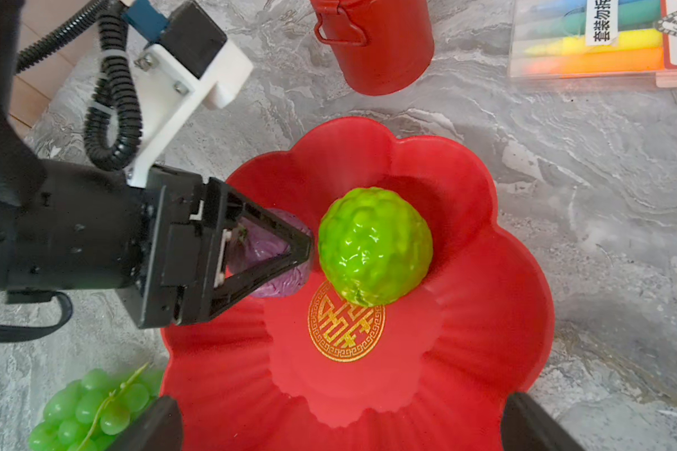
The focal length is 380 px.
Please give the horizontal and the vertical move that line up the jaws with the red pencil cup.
Right: 0.031m, then up: 0.070m.
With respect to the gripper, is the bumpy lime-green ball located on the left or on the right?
Right.
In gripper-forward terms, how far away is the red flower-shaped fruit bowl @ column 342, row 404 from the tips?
0.105m.
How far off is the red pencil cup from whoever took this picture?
0.288m.
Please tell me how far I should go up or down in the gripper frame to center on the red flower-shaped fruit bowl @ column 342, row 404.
Down: 0.139m.
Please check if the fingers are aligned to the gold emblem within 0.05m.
Nope.
